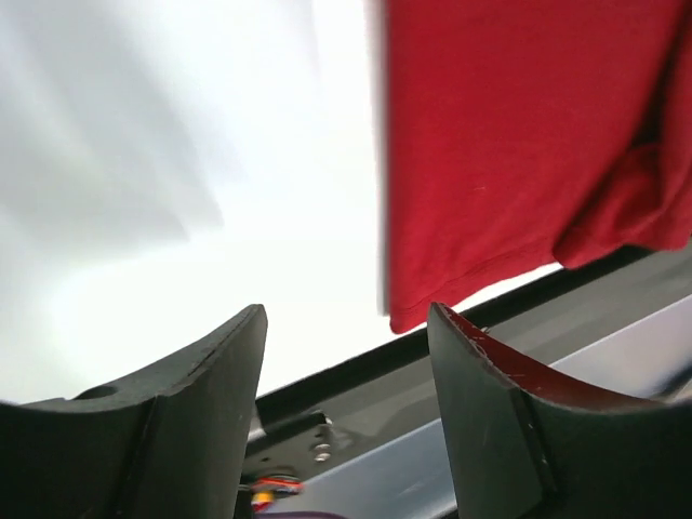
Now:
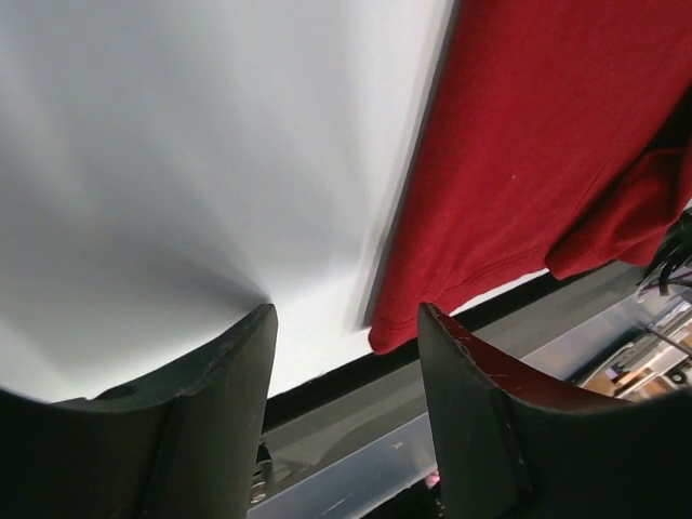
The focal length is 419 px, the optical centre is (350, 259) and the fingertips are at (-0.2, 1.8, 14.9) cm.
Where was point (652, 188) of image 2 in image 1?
[638, 182]
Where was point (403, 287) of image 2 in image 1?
[400, 278]
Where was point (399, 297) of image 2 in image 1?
[399, 286]
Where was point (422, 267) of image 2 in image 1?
[410, 265]
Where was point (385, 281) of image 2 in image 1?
[388, 274]
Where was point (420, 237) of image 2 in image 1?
[400, 241]
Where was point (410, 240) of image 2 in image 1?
[394, 243]
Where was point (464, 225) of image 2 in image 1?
[446, 229]
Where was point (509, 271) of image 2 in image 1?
[513, 264]
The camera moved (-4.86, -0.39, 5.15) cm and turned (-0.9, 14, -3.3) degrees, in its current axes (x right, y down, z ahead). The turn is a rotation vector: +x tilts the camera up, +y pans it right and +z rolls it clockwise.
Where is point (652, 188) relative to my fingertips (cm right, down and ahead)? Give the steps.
Same point in image 1: (638, 182)
Lens distortion: small
With the camera's turn undone = (638, 182) rotated by (0.9, -14, 3.3) degrees = (511, 197)
Shift in x = 511 - 652 = -141 px
Pixels from centre = 511 - 350 = 161 px
Depth = (focal length * move right - pixels from centre * move ahead) / shift = (419 * (-4.86) - 161 * 5.15) / (-141) = (-2036.34 - 829.15) / (-141) = -2865.49 / (-141) = 20.3 cm
Right of the camera ≈ 14.8 cm
Down from the camera ≈ -3.4 cm
Offset = (right, down, depth) - fingertips = (14.8, -3.4, 20.3) - (-0.2, 1.8, 14.9) = (15.0, -5.2, 5.4) cm
Between the fingers? no
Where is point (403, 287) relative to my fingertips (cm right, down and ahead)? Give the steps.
Same point in image 1: (400, 278)
Lens distortion: small
With the camera's turn undone = (400, 278) rotated by (0.9, -14, 3.3) degrees = (296, 271)
Shift in x = 296 - 403 = -107 px
Pixels from centre = 296 - 350 = -54 px
Depth = (focal length * move right - pixels from centre * move ahead) / shift = (419 * (-4.86) - (-54) * 5.15) / (-107) = (-2036.34 - (-278.1)) / (-107) = -1758.24 / (-107) = 16.4 cm
Right of the camera = (x - centre x) * depth / focal length = (403 - 350) * 16.4 / 419 = 2.1 cm
Down from the camera = (y - centre y) * depth / focal length = (287 - 259) * 16.4 / 419 = 1.1 cm
Offset = (right, down, depth) - fingertips = (2.1, 1.1, 16.4) - (-0.2, 1.8, 14.9) = (2.3, -0.7, 1.5) cm
Between the fingers? maybe
